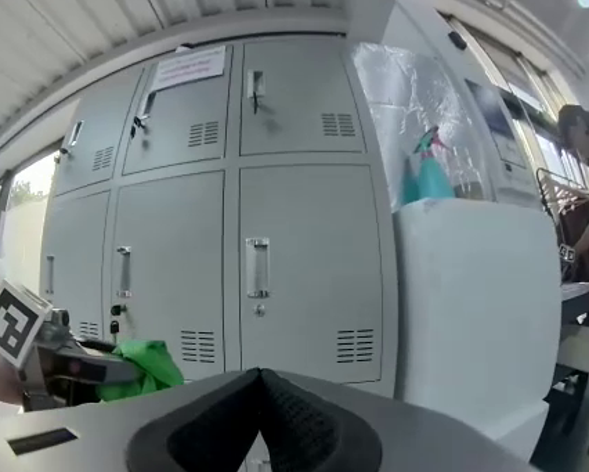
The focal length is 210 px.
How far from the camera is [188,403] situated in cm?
5.6

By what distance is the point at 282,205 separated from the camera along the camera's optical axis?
40.4 cm

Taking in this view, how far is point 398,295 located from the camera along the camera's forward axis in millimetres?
417

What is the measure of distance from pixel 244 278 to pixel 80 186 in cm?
53.6

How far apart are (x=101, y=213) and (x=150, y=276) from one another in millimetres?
223

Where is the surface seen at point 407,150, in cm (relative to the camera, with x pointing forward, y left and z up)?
(51.4, -29.2, 22.6)

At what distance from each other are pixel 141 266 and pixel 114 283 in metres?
0.087

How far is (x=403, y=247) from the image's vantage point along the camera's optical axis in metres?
0.410

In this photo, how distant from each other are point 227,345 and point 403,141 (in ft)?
2.075

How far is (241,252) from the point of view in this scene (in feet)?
1.243

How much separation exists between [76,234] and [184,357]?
430 millimetres

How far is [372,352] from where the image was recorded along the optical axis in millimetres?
346

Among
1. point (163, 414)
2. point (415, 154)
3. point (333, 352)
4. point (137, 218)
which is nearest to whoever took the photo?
point (163, 414)

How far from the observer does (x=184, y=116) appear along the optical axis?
1.469ft

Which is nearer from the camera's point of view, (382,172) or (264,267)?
(264,267)

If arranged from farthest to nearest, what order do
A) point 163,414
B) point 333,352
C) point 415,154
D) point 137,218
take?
point 415,154 > point 137,218 > point 333,352 > point 163,414

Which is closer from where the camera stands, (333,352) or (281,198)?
(333,352)

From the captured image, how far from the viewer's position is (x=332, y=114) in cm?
45.9

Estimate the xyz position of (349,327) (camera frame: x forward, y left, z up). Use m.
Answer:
(0.356, -0.103, -0.163)

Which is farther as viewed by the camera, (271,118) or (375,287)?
(271,118)

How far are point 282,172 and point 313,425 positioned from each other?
1.354 ft

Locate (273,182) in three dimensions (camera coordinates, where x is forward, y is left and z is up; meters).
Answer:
(0.414, 0.041, 0.108)

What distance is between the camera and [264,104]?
45.9 centimetres
